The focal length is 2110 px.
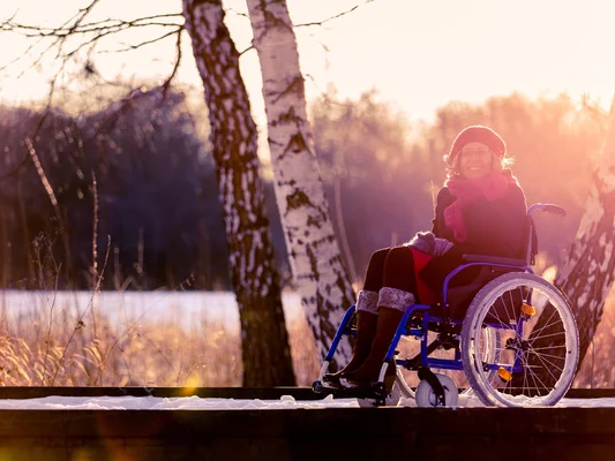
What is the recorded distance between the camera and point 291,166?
1222 cm

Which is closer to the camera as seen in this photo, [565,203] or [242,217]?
[242,217]

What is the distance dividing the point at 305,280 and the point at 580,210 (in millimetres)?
45054

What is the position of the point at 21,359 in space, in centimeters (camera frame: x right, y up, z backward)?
(-175, -79, -1292)

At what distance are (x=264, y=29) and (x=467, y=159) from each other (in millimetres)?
3300

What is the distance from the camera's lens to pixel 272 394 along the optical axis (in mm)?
9867

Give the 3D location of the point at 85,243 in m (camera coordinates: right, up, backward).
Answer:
(-6.11, -0.37, -58.28)

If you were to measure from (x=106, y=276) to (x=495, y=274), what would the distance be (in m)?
39.3

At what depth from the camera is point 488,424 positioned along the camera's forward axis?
23.3ft

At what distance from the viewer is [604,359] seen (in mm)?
16109

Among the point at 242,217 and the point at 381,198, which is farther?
the point at 381,198

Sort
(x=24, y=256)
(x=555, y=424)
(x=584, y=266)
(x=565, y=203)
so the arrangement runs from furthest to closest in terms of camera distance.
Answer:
(x=565, y=203) → (x=24, y=256) → (x=584, y=266) → (x=555, y=424)

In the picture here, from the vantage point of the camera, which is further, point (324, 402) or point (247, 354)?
point (247, 354)

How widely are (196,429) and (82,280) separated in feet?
134

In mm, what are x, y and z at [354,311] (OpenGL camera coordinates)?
(209, -359, -9320)

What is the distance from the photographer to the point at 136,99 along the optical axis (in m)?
15.5

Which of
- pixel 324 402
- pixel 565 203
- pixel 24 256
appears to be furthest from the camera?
pixel 565 203

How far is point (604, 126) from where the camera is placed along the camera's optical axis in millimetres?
14414

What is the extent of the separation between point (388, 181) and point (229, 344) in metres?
51.4

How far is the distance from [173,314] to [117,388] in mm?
10774

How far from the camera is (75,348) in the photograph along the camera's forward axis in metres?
14.6

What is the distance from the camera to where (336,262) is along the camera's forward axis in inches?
482

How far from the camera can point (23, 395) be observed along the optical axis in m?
9.46
